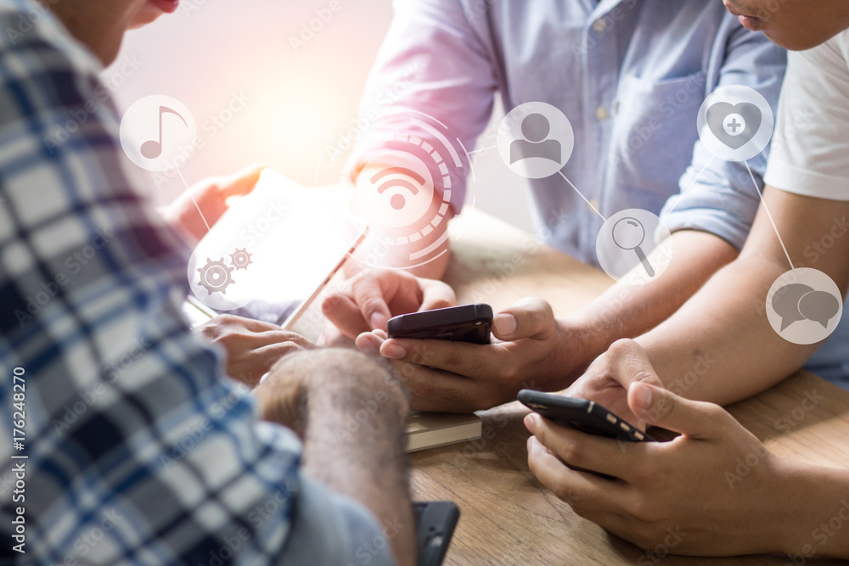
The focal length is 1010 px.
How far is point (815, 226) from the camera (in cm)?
90.1
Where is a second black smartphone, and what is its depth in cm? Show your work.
Position in the image: (581, 415)
Endpoints: (520, 395), (655, 440)
Apparent size = sqrt((655 - 520)^2 + (440 - 395)^2) = 142 px
Physical size ≈ 9.8 cm
Depth = focal length * physical size / apparent size = 1010 * 9.8 / 142 = 69.7 cm
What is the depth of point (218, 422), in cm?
54.7
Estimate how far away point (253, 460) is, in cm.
55.4
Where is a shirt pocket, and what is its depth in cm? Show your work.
Position in the image: (655, 131)
Endpoints: (638, 190), (671, 79)
Apparent size = sqrt((671 - 638)^2 + (190 - 79)^2) = 116 px
Physical size ≈ 12.8 cm
Depth = focal length * physical size / apparent size = 1010 * 12.8 / 116 = 111.4 cm
